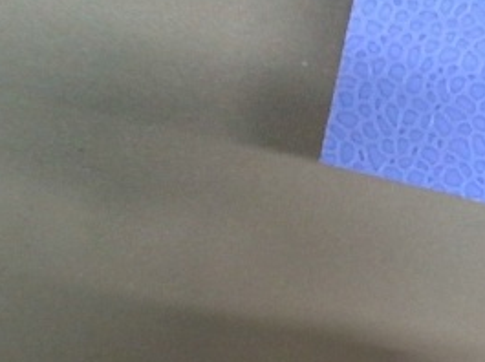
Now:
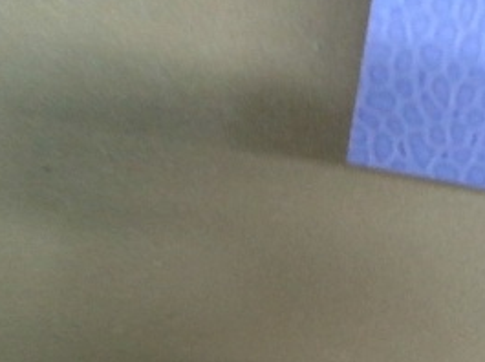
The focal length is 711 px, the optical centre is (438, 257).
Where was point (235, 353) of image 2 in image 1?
[226, 310]
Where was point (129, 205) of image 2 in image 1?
[145, 183]
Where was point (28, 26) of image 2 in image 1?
[72, 33]
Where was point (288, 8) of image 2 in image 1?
[284, 31]
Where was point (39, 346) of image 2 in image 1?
[64, 295]
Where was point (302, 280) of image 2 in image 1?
[285, 253]
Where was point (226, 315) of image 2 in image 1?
[220, 278]
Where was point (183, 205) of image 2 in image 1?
[190, 186]
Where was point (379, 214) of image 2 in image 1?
[350, 202]
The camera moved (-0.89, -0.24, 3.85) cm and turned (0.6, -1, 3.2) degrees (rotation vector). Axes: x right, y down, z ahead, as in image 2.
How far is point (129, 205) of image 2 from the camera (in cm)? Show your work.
Match in image 1: (145, 183)
Lens distortion: small
Without the rotation = (145, 183) rotated by (-0.6, 1, -3.2) degrees = (156, 207)
Shift in x = 156 − 129 = 27 px
Pixels from centre = 156 − 438 = -282 px
Depth = (focal length × move right − pixels from centre × move ahead) ÷ shift = (711 × (-0.89) − (-282) × 3.85) ÷ 27 = (-632.79 − (-1085.7)) ÷ 27 = 452.91 ÷ 27 = 16.8 cm
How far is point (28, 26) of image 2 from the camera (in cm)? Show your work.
Match in image 1: (72, 33)
Lens distortion: too large to triangulate
Depth ≈ 15.6 cm
